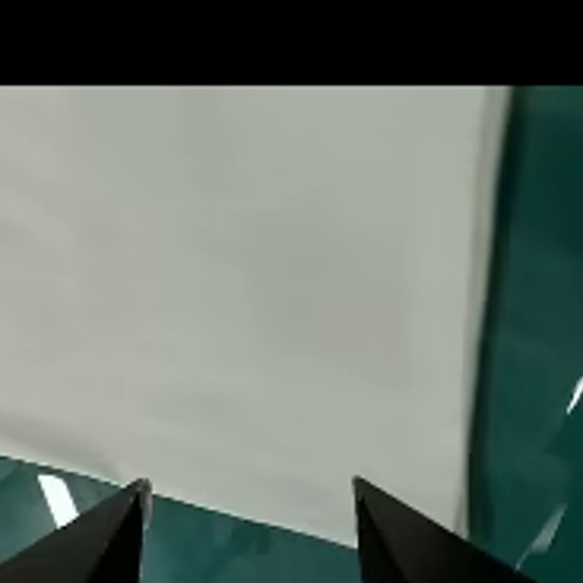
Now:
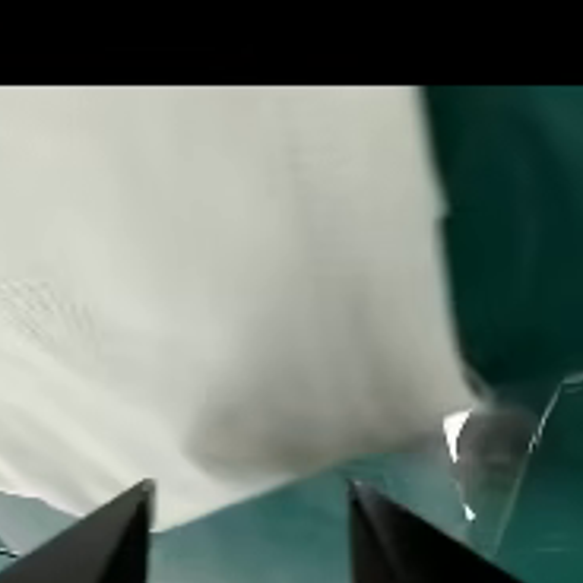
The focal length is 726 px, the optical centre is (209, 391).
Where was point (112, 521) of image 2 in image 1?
on the gripper
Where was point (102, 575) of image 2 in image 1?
on the gripper
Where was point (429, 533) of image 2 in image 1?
on the gripper
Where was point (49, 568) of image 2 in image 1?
on the gripper
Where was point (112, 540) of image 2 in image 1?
on the gripper
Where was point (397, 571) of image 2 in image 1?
on the gripper
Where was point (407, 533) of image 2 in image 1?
on the gripper
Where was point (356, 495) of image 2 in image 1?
on the gripper
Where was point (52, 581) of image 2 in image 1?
on the gripper
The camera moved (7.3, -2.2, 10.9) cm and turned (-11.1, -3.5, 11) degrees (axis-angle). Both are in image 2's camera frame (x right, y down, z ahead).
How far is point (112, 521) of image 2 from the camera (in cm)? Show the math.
In image 1: it moves with the camera, so can't triangulate
Depth ≈ 14.1 cm
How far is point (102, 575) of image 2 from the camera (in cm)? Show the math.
In image 1: it moves with the camera, so can't triangulate
Depth ≈ 12.6 cm
